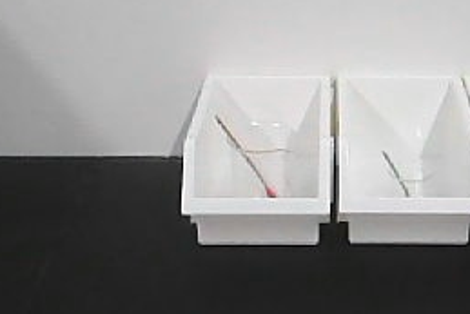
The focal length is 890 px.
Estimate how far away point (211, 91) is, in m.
1.093
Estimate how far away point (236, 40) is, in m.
1.091
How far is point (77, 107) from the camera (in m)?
1.119
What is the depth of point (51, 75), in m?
1.102
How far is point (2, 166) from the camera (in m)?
1.139
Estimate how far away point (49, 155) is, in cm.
114.4
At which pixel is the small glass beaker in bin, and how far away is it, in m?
(262, 138), 1.117 m
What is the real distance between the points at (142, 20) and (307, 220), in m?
0.333
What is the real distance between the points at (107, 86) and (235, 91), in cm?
15.8
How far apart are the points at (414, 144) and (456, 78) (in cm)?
9.9
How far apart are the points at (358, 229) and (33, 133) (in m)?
0.459
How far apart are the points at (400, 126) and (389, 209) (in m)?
0.212
